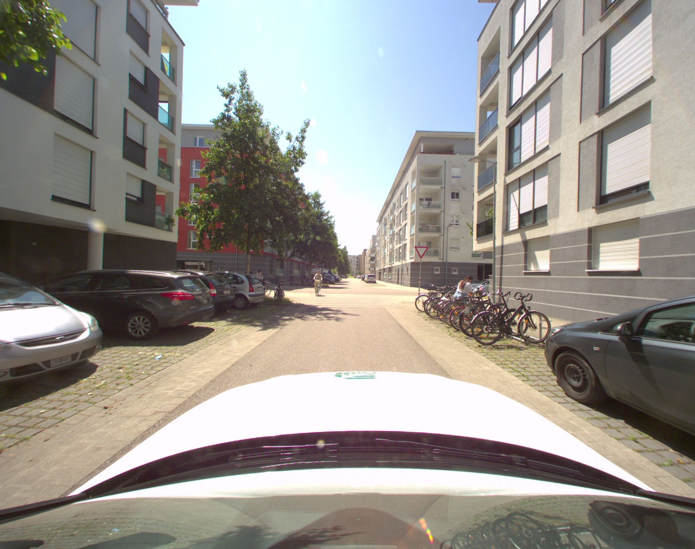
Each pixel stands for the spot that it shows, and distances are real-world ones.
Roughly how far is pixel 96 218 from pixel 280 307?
7.95 m

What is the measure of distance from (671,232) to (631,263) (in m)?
1.26

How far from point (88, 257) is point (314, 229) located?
22669mm

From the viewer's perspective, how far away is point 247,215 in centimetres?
1442

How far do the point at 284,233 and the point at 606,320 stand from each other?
38.6 ft

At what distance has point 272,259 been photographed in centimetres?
3526

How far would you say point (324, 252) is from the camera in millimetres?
34088

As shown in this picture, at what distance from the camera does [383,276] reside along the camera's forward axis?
202ft

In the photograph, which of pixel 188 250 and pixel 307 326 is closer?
pixel 307 326

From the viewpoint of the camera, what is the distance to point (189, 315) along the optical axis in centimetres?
594

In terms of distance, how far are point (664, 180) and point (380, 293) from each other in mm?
16396

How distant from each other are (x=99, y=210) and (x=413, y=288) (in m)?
26.0

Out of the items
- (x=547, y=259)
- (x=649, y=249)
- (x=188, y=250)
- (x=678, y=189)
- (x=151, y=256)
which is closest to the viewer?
(x=678, y=189)

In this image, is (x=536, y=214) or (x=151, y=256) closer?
(x=536, y=214)

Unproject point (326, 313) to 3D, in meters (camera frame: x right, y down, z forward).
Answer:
(-1.05, 1.60, 10.45)

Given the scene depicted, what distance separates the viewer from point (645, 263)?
6463 mm

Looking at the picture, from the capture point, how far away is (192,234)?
31216 millimetres

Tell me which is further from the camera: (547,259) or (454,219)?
(454,219)

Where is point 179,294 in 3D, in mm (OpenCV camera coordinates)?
(-3886, 473, 5834)

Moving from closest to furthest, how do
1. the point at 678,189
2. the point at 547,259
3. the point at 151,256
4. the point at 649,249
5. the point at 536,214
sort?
the point at 678,189
the point at 649,249
the point at 547,259
the point at 536,214
the point at 151,256

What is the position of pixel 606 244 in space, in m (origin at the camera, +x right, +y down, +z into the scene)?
(7.47, -0.83, 7.63)

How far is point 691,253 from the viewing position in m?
5.60

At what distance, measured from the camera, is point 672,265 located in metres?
5.91
